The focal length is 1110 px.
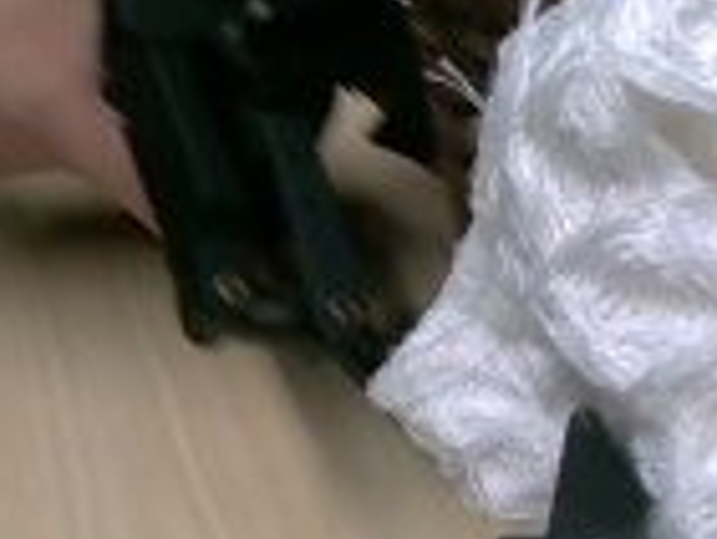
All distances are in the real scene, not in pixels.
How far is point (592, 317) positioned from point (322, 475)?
0.180m

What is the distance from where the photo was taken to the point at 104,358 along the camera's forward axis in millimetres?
305

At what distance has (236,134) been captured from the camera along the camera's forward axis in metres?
0.244

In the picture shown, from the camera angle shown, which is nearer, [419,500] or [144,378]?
[419,500]

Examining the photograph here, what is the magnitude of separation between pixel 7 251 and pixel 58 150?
0.080 meters

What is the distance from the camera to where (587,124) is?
0.086 meters

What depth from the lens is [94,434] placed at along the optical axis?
0.933 feet

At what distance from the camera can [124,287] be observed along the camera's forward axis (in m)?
0.328

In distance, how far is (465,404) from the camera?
10.7cm

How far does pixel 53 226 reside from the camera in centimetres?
35.9

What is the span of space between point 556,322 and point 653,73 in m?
0.021

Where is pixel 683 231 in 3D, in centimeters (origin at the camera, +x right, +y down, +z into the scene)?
(2.5, -0.3, 8.2)

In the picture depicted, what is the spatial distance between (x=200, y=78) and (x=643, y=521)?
0.180 meters

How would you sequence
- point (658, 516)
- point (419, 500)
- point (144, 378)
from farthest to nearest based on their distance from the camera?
point (144, 378)
point (419, 500)
point (658, 516)

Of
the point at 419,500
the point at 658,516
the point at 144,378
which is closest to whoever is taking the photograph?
the point at 658,516

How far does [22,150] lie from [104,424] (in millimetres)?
67

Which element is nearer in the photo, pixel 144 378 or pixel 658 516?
pixel 658 516

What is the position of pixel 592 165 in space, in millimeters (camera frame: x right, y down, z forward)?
(18, -8, 86)

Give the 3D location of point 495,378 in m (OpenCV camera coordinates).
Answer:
(0.013, 0.010, 0.103)

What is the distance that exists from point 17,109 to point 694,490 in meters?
0.235

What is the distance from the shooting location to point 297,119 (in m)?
0.247

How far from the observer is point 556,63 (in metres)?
0.088
